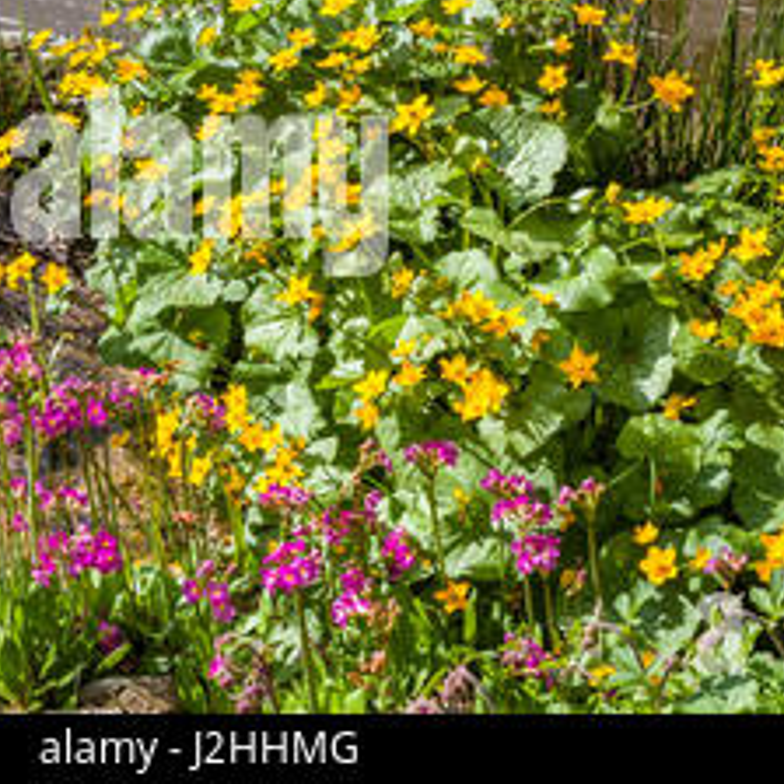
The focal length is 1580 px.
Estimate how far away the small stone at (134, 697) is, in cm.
247.9
